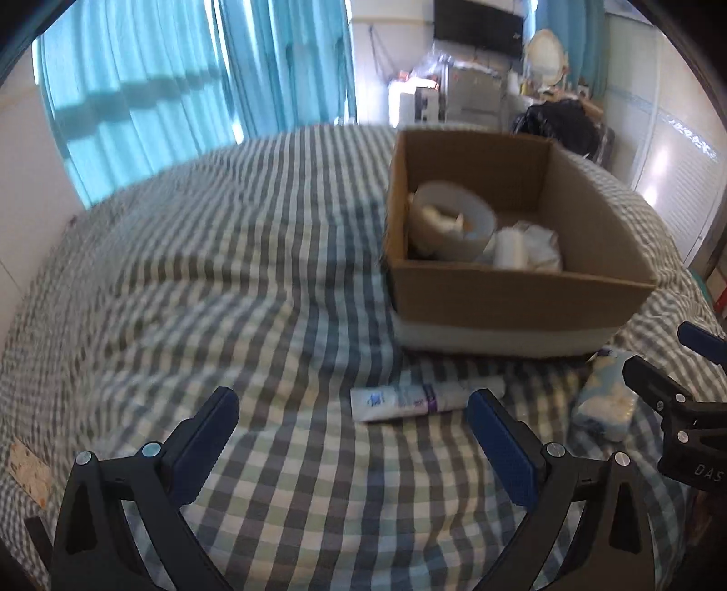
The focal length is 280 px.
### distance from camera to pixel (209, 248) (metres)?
Around 0.258 metres.

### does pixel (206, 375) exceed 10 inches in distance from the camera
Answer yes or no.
no

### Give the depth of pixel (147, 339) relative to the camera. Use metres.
0.180 metres from the camera.

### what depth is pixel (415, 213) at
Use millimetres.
215 millimetres from the camera.

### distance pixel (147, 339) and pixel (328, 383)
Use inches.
It's about 6.0 inches.

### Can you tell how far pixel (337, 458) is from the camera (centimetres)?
Somewhere near 14.2 centimetres.

